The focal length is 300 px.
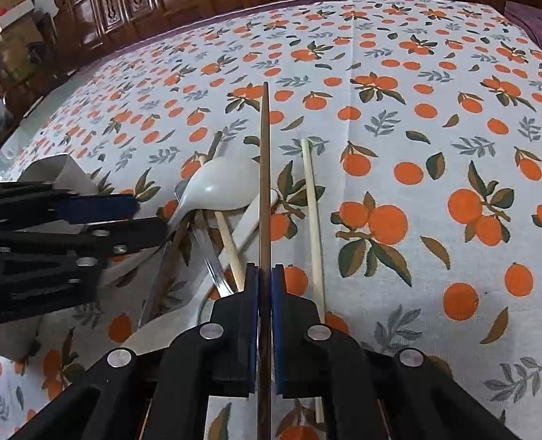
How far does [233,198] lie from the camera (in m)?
0.20

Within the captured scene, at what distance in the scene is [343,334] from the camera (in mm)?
80

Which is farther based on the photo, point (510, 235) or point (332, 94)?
point (332, 94)

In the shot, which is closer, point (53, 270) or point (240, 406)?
point (53, 270)

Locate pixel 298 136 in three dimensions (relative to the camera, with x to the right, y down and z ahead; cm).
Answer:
(2.3, -6.9, 23.7)

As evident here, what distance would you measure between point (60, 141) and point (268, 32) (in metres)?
0.41

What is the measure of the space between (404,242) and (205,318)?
0.12 m

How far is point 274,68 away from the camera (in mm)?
326

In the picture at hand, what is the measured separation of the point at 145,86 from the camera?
42.1 cm

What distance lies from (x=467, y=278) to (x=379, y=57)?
26.6 centimetres

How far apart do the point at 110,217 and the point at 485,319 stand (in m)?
0.24

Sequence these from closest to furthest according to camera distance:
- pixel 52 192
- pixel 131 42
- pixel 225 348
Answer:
pixel 225 348, pixel 52 192, pixel 131 42

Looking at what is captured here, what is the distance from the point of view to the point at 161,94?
1.232ft

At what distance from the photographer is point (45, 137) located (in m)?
0.48

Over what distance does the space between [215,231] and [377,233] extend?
10.6 cm

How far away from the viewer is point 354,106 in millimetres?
242

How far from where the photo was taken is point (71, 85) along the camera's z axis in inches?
27.43

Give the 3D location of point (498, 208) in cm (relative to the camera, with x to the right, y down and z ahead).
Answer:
(14.7, -0.5, 14.9)

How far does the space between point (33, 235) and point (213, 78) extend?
0.32 meters

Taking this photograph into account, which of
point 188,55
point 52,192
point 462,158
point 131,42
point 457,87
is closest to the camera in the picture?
point 52,192

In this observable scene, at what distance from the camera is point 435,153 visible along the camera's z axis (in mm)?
188

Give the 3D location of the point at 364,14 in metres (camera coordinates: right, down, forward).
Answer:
(0.159, -0.338, 0.386)

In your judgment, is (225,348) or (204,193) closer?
(225,348)
